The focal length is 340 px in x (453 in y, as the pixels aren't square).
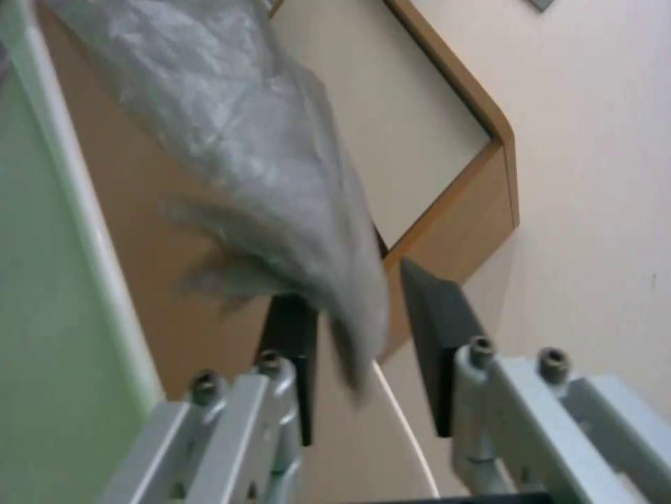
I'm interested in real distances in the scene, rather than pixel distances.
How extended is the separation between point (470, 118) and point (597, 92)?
414 mm

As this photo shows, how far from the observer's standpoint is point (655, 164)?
0.559m

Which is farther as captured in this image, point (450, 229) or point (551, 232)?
point (551, 232)

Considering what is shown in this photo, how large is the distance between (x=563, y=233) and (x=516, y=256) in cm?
8.2

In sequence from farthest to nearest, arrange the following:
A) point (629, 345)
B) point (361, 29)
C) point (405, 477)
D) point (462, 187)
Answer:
point (629, 345) → point (361, 29) → point (462, 187) → point (405, 477)

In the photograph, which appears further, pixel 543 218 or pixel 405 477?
pixel 543 218

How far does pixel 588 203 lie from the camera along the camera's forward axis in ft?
1.953

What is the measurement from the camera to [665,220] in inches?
21.39

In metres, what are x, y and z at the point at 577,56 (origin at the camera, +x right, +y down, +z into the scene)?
(0.458, -0.279, 0.635)

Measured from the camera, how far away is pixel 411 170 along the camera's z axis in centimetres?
40.7

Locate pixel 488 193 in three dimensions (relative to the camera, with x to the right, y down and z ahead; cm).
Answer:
(19.5, -5.7, 43.3)

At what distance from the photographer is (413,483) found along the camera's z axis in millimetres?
174

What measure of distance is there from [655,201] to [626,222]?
1.79 inches

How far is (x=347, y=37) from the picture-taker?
0.475m

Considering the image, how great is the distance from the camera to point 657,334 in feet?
1.738

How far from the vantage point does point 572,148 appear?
2.031 ft

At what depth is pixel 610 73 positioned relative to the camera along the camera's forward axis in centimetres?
60.6

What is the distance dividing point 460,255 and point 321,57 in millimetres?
315

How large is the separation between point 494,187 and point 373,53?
0.674 feet

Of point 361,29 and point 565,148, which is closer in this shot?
point 361,29

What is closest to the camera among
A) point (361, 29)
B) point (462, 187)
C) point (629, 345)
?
point (462, 187)

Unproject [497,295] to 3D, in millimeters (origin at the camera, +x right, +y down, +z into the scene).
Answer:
(310, 61, 649)

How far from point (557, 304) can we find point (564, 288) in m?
0.024
